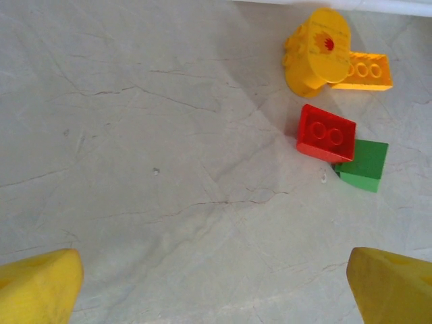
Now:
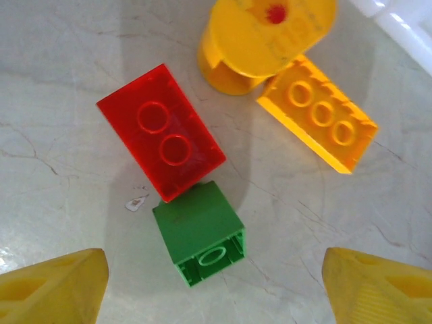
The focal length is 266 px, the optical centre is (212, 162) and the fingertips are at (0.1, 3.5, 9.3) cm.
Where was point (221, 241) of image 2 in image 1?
[386, 156]
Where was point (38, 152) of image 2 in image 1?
[275, 190]
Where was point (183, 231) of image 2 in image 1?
[366, 166]
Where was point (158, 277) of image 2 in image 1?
[357, 202]
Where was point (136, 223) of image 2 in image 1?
[331, 186]
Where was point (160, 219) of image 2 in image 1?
[350, 170]
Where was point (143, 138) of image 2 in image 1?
[322, 142]
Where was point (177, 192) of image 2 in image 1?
[352, 152]
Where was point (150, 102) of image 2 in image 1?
[313, 124]
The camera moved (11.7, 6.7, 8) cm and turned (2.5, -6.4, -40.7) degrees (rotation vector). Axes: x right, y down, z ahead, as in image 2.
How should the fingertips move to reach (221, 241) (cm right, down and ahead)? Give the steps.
In image 1: (386, 156)
Lens distortion: small
Without the rotation = (386, 156) rotated by (-2.5, 6.4, 40.7) degrees = (385, 303)
Shift in x = 385 - 221 = 164 px
Pixels from centre = 385 - 212 = 173 px
Depth = (focal length · move right - pixels from centre · move ahead) / shift = (266 · 11.7 - 173 · 8) / 164 = (3112.2 - 1384) / 164 = 1728.2 / 164 = 10.5 cm
Right of the camera = (x - centre x) · depth / focal length = (221 - 212) · 10.5 / 266 = 0.4 cm
Down from the camera = (y - centre y) · depth / focal length = (241 - 162) · 10.5 / 266 = 3.1 cm
From the fingertips = (right, down, depth) - fingertips = (0.4, 3.1, 10.5) - (0.1, 3.5, 9.3) = (0.3, -0.4, 1.2) cm
Between the fingers? maybe
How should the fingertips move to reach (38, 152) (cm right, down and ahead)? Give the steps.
In image 1: (275, 190)
Lens distortion: small
Without the rotation = (275, 190) rotated by (-2.5, 6.4, 40.7) degrees = (266, 248)
Shift in x = 266 - 38 = 228 px
Pixels from centre = 266 - 212 = 54 px
Depth = (focal length · move right - pixels from centre · move ahead) / shift = (266 · 11.7 - 54 · 8) / 228 = (3112.2 - 432) / 228 = 2680.2 / 228 = 11.8 cm
Right of the camera = (x - centre x) · depth / focal length = (38 - 212) · 11.8 / 266 = -7.7 cm
Down from the camera = (y - centre y) · depth / focal length = (152 - 162) · 11.8 / 266 = -0.4 cm
From the fingertips = (right, down, depth) - fingertips = (-7.7, -0.4, 11.8) - (0.1, 3.5, 9.3) = (-7.8, -3.9, 2.5) cm
Between the fingers? no
